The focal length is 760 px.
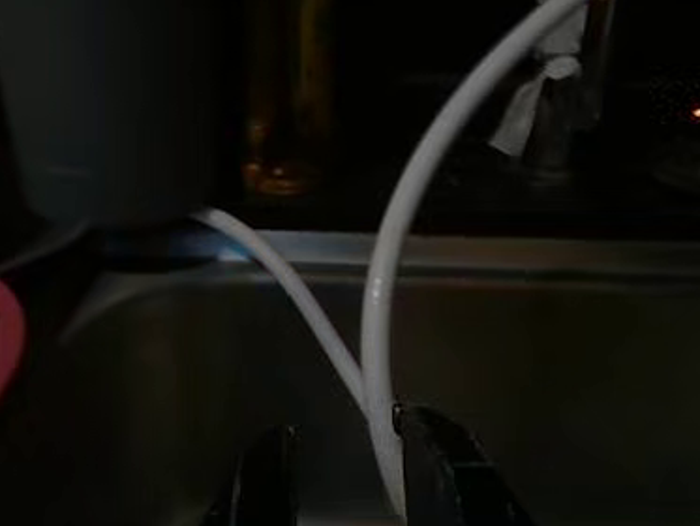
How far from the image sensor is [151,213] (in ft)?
1.23

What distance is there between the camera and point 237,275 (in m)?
0.38

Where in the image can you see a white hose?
[417,170]

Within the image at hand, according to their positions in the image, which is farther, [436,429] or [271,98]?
[271,98]

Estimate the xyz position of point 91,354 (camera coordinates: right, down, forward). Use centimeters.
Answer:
(-12.0, 4.1, 33.5)

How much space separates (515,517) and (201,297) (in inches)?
12.13

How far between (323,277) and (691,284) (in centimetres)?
17.8

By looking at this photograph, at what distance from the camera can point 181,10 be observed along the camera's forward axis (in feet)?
1.15

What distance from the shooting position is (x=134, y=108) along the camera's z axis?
353 mm

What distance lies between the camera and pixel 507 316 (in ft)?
1.23

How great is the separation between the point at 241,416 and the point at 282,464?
1.037 ft

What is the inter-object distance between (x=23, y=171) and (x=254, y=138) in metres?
0.12

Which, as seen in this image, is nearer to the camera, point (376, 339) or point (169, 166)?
point (376, 339)

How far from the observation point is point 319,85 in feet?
1.35

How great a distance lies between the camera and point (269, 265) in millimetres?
364

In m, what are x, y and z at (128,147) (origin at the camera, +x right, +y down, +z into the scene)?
(-0.108, -0.056, 0.359)

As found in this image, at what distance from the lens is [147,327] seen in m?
0.36

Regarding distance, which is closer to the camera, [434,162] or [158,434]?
[434,162]
